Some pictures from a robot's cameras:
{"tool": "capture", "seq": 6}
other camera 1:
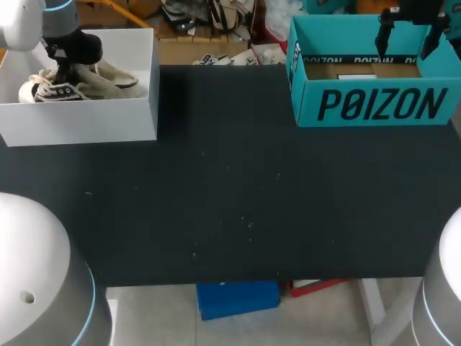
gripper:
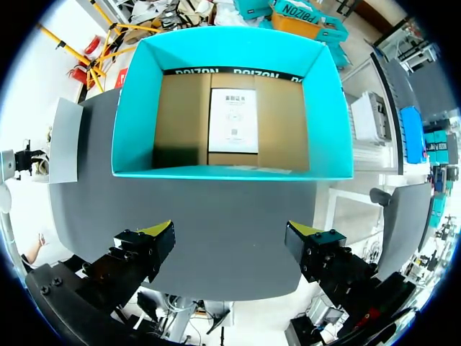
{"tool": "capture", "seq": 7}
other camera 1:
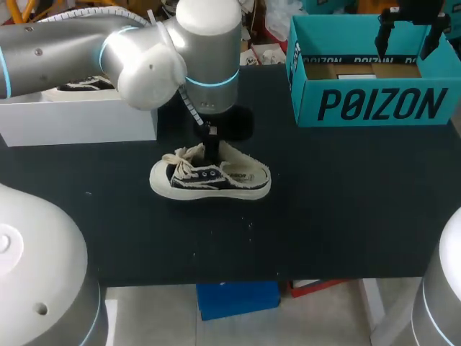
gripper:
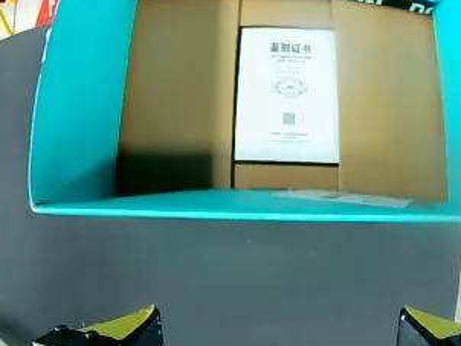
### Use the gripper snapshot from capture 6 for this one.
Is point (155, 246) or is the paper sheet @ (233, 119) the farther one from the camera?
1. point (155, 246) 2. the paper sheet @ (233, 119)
2

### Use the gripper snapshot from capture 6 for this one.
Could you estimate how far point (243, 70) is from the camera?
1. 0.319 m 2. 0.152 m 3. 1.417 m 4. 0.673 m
1

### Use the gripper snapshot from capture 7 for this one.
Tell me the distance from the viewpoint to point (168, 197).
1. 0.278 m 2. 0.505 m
1

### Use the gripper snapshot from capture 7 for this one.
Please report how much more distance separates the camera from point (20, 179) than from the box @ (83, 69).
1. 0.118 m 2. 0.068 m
1

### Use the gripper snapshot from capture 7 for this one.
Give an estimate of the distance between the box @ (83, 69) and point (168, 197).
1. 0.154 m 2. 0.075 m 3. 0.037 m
1

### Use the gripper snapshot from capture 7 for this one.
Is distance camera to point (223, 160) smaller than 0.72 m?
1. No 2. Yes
2

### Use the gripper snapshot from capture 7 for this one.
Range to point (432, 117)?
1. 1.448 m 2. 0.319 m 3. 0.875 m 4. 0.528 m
2

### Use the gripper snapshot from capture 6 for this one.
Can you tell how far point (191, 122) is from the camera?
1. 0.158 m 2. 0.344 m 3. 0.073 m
2

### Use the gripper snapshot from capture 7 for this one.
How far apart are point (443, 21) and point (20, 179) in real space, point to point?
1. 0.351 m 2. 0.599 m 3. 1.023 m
2

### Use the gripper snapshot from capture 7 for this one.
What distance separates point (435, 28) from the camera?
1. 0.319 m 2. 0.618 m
1

